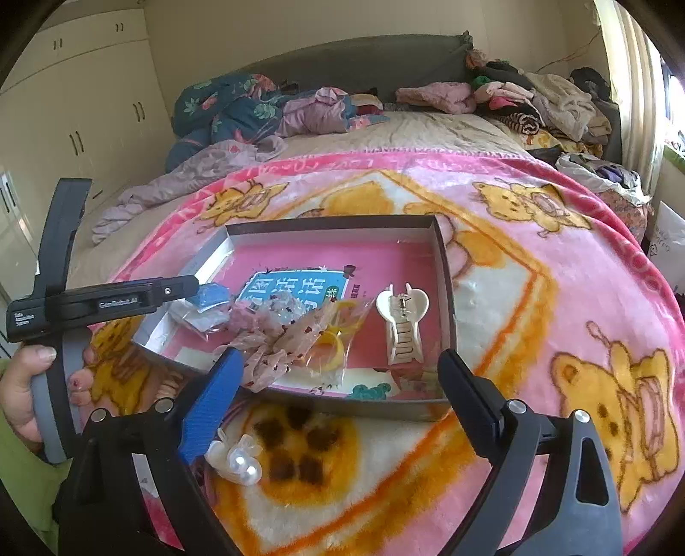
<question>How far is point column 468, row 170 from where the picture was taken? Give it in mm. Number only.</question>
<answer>492</answer>
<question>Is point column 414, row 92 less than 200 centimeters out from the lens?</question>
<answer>yes</answer>
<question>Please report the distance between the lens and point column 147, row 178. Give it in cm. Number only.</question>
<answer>194.0</answer>
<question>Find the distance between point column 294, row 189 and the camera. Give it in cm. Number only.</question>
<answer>51.9</answer>
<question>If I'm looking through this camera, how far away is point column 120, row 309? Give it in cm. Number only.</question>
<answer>12.6</answer>
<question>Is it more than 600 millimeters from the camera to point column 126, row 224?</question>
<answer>yes</answer>
